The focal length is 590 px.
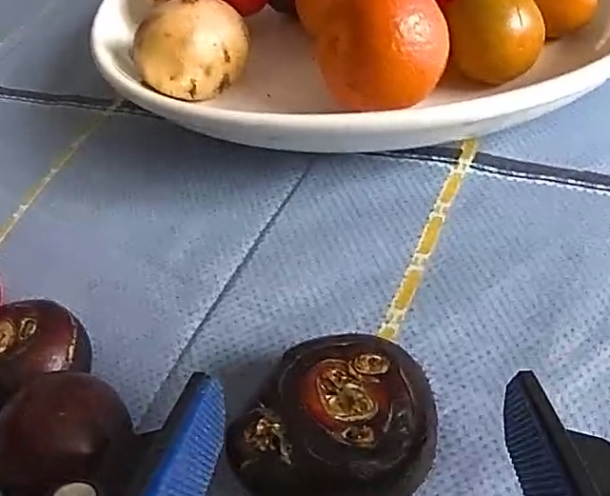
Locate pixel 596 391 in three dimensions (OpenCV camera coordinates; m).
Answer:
(0.072, 0.036, 0.130)

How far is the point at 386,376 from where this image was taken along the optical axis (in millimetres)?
125

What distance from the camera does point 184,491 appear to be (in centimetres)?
9.3

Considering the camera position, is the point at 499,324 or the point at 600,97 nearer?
the point at 499,324

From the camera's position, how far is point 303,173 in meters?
0.199

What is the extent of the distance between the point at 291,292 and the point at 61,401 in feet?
0.239

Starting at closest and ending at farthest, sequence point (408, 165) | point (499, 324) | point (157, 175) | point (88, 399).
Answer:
point (88, 399) → point (499, 324) → point (408, 165) → point (157, 175)

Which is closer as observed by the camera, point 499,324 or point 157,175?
point 499,324

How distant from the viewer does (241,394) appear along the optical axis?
0.490 feet

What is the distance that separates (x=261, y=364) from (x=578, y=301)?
0.088m

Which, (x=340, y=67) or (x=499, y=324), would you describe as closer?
(x=499, y=324)

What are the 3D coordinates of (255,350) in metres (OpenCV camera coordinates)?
(-0.014, 0.028, 0.157)

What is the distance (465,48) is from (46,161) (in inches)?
7.00

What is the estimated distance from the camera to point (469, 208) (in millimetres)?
174

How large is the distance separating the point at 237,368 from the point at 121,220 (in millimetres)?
79

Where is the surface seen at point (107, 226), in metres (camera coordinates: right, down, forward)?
(-0.071, -0.008, 0.202)

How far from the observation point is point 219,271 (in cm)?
17.8

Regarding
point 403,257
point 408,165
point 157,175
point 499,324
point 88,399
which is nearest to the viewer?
point 88,399

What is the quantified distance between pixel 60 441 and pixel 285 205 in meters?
0.105

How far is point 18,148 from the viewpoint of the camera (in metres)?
0.250

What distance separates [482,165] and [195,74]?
106 millimetres

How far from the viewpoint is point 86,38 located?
310 mm

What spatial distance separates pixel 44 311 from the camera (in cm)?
15.5
